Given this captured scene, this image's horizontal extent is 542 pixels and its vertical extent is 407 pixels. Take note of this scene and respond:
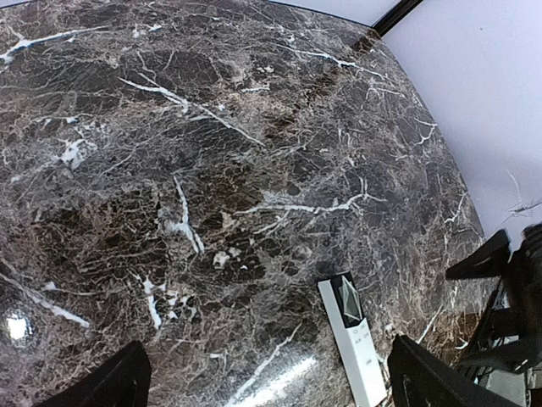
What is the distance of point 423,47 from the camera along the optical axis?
2.000 ft

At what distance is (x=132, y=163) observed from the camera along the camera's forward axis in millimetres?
234

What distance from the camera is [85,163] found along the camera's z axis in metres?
0.213

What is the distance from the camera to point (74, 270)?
0.606 ft

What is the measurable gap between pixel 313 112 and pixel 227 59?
132 millimetres

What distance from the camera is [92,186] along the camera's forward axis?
8.32 inches

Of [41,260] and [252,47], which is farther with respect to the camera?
[252,47]

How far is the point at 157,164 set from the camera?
24.5 centimetres

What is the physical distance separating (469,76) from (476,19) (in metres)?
0.154

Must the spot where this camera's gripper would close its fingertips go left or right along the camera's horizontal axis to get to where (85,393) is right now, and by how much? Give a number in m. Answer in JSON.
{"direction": "left", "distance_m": 0.050}

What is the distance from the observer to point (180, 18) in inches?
12.54

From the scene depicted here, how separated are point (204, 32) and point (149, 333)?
1.143 feet

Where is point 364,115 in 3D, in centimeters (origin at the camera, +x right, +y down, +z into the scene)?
(16.0, -14.1, 43.0)

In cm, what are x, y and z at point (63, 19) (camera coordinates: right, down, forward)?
(-23.5, -21.7, 23.7)

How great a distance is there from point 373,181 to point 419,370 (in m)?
0.338

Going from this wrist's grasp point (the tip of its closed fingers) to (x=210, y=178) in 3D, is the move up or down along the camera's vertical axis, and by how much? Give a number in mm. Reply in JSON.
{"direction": "up", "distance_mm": 78}

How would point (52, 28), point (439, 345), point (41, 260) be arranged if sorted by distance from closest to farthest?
point (41, 260)
point (52, 28)
point (439, 345)

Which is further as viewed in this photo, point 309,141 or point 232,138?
point 309,141

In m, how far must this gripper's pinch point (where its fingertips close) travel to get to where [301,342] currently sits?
0.181

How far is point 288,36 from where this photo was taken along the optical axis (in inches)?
16.18

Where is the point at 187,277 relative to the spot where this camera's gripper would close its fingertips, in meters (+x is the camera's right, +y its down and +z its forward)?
(-0.064, 0.005, 0.134)

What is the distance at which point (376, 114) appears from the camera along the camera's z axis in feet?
1.483

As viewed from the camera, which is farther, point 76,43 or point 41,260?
point 76,43

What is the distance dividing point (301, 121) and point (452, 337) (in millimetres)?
414

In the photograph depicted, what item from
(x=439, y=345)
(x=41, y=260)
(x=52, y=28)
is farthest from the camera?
(x=439, y=345)

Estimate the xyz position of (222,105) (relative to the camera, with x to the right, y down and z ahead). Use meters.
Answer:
(-0.045, -0.107, 0.300)

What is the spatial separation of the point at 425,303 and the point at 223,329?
30.2 cm
